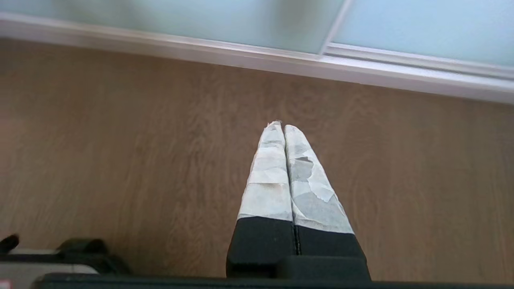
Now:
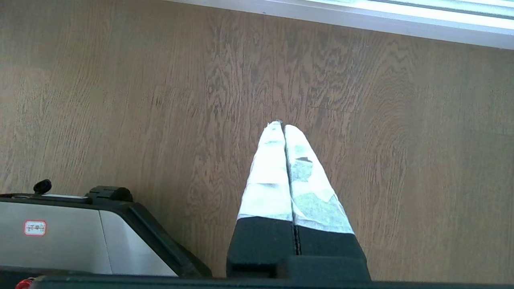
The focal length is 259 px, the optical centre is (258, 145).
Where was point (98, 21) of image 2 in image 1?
[82, 74]
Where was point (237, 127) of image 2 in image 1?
[218, 172]
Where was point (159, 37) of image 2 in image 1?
[142, 88]
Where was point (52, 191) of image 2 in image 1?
[20, 247]
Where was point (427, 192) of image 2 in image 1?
[403, 228]
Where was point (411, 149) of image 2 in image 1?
[383, 187]
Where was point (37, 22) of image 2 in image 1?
[20, 75]
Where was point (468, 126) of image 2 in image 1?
[431, 164]
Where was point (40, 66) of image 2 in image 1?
[18, 116]
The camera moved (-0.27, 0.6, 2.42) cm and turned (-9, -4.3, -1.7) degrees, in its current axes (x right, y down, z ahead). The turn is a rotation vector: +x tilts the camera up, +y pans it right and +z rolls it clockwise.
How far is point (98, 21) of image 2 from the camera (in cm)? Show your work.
Match in image 1: (82, 74)
Lens distortion: small
With the camera's turn undone = (82, 74) rotated by (9, 4.3, 1.7) degrees = (103, 27)
Shift in y = 27 - 21 = 6 px, too small to triangulate
Depth ≈ 68.4 cm
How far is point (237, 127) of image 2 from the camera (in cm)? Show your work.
Match in image 1: (218, 172)
Lens distortion: small
With the camera's turn undone = (218, 172) rotated by (9, 4.3, 1.7) degrees = (238, 130)
Shift in y = 130 - 127 = 3 px, too small to triangulate
Depth ≈ 66.9 cm
